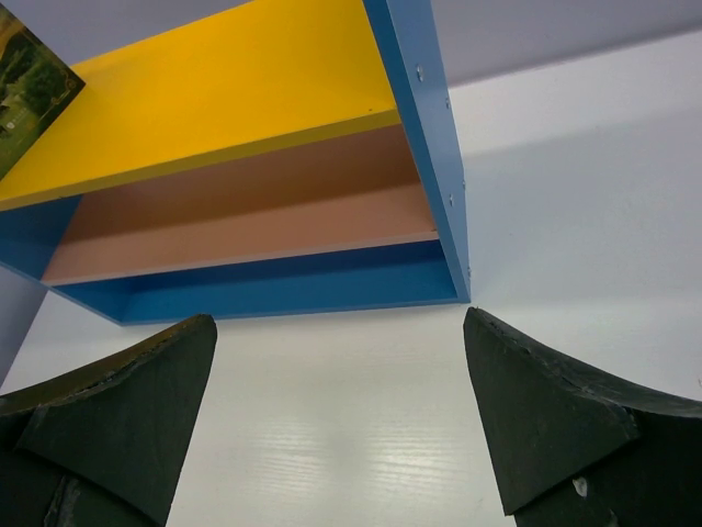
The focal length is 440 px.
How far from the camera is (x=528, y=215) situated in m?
0.50

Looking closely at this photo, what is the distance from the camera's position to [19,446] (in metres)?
0.06

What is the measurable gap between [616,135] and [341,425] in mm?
465

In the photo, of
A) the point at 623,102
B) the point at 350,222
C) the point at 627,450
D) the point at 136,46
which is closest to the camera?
the point at 627,450

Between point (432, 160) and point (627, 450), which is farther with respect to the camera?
point (432, 160)

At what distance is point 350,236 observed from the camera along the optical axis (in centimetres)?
39.3

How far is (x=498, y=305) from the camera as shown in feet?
1.50

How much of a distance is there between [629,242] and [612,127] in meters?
0.17

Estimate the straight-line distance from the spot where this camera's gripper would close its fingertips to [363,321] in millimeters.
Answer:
358

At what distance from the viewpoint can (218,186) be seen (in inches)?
19.55

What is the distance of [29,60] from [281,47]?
244mm

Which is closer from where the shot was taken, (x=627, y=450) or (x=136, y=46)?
(x=627, y=450)

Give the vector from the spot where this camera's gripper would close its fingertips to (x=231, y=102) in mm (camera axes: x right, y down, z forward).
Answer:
(-86, -143, 176)

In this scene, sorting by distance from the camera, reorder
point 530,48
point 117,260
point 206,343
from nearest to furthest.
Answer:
1. point 206,343
2. point 117,260
3. point 530,48

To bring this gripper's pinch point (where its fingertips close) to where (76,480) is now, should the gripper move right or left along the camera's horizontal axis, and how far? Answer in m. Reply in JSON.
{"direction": "left", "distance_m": 0.044}

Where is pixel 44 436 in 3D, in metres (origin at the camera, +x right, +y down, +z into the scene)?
(-0.049, 0.027, 0.068)

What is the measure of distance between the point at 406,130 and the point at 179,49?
264mm

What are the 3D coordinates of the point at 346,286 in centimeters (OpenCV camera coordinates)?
(-0.8, 2.3, 52.6)

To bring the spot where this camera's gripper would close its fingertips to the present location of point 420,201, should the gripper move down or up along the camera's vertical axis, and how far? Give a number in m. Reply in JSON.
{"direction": "up", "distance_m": 0.077}

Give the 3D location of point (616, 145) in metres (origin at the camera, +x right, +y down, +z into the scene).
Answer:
(0.313, -0.144, 0.508)

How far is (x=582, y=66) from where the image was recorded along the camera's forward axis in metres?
0.59

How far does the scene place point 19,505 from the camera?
6.4 cm

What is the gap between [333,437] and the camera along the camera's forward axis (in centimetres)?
44.6

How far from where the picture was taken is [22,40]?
38.3 centimetres

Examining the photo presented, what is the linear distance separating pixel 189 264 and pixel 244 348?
142 mm

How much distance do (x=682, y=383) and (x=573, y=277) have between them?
0.13 meters

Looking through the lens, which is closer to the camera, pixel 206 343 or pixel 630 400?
pixel 630 400
